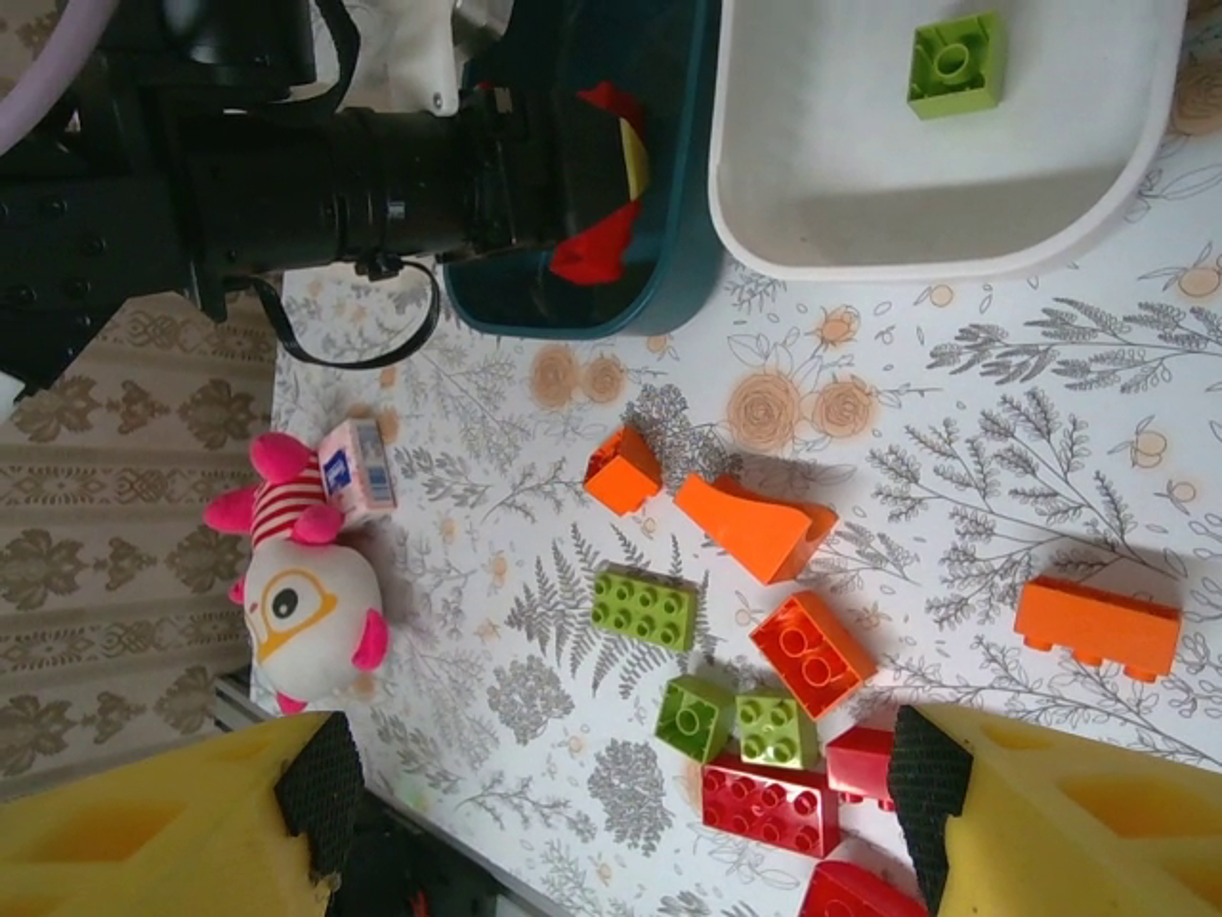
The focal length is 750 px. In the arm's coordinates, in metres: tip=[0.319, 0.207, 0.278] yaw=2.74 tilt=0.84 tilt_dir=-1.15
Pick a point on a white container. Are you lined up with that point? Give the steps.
White container: pixel (833, 186)
Spot straight below the gripper: (1019, 594)
Offset right in the picture ≈ -0.071 m
Offset up in the picture ≈ 0.185 m
Picture right, in the arm's axes = (cos(yaw), sin(yaw)) = (cos(2.74), sin(2.74)) = (-0.920, 0.391)
Picture up, in the arm's axes = (-sin(yaw), cos(yaw)) = (-0.391, -0.920)
Move = offset right × picture right + offset up × picture up = -0.071 × (-0.920, 0.391) + 0.185 × (-0.391, -0.920) = (-0.007, -0.198) m
Goal = tip + move = (0.319, 0.207) + (-0.007, -0.198) = (0.312, 0.009) m
Length of the move = √((-0.007)² + (-0.198)²) = 0.198 m
Lined up (within 0.02 m)? 0.198 ≥ 0.02, so no
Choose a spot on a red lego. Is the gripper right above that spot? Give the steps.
Red lego: pixel (778, 807)
Spot straight below the gripper: (1019, 594)
Offset right in the picture ≈ -0.109 m
Offset up in the picture ≈ -0.103 m
Picture right, in the arm's axes = (cos(yaw), sin(yaw)) = (cos(2.74), sin(2.74)) = (-0.920, 0.391)
Picture up, in the arm's axes = (-sin(yaw), cos(yaw)) = (-0.391, -0.920)
Move = offset right × picture right + offset up × picture up = -0.109 × (-0.920, 0.391) + (-0.103) × (-0.391, -0.920) = (0.141, 0.052) m
Goal = tip + move = (0.319, 0.207) + (0.141, 0.052) = (0.460, 0.259) m
Length of the move = √(0.141² + 0.052²) = 0.150 m
Lined up (within 0.02 m)? 0.150 ≥ 0.02, so no
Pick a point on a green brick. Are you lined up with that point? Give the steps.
Green brick: pixel (652, 612)
Spot straight below the gripper: (1019, 594)
Offset right in the picture ≈ -0.183 m
Offset up in the picture ≈ -0.018 m
Picture right, in the arm's axes = (cos(yaw), sin(yaw)) = (cos(2.74), sin(2.74)) = (-0.920, 0.391)
Picture up, in the arm's axes = (-sin(yaw), cos(yaw)) = (-0.391, -0.920)
Move = offset right × picture right + offset up × picture up = -0.183 × (-0.920, 0.391) + (-0.018) × (-0.391, -0.920) = (0.175, -0.055) m
Goal = tip + move = (0.319, 0.207) + (0.175, -0.055) = (0.494, 0.152) m
Length of the move = √(0.175² + (-0.055)²) = 0.183 m
Lined up (within 0.02 m)? 0.183 ≥ 0.02, so no
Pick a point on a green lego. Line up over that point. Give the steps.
Green lego: pixel (957, 77)
Spot straight below the gripper: (1019, 594)
Offset right in the picture ≈ -0.008 m
Offset up in the picture ≈ 0.204 m
Picture right, in the arm's axes = (cos(yaw), sin(yaw)) = (cos(2.74), sin(2.74)) = (-0.920, 0.391)
Picture up, in the arm's axes = (-sin(yaw), cos(yaw)) = (-0.391, -0.920)
Move = offset right × picture right + offset up × picture up = -0.008 × (-0.920, 0.391) + 0.204 × (-0.391, -0.920) = (-0.072, -0.191) m
Goal = tip + move = (0.319, 0.207) + (-0.072, -0.191) = (0.247, 0.016) m
Length of the move = √((-0.072)² + (-0.191)²) = 0.204 m
Lined up before the move (within 0.02 m)? 0.204 ≥ 0.02, so no
